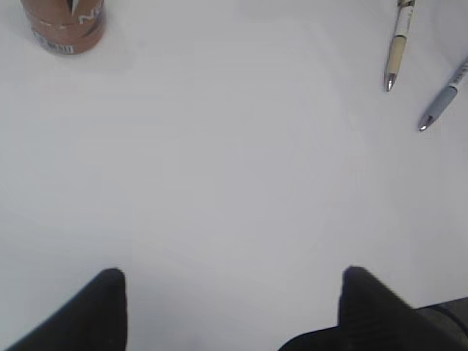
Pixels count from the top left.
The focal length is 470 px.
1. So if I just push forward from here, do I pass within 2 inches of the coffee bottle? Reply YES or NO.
NO
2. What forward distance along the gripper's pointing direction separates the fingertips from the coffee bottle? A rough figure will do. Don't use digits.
Nine inches
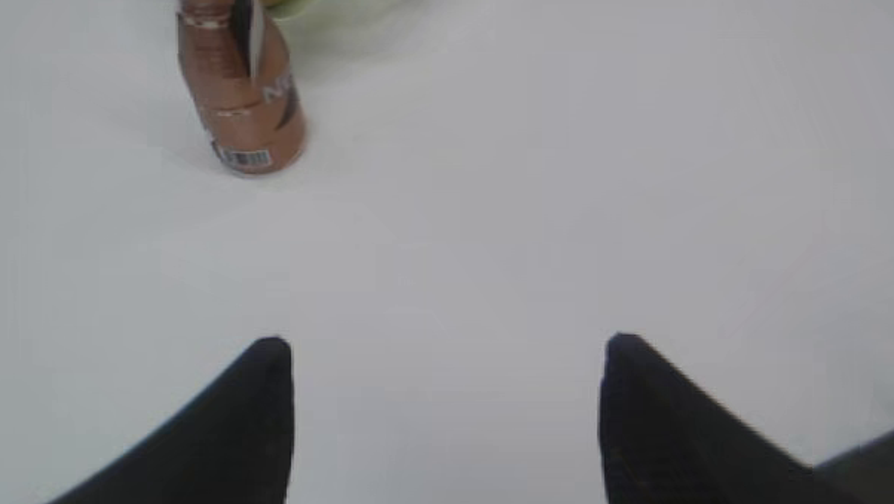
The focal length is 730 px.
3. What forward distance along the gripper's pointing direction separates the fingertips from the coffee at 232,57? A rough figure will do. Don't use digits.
Ten inches
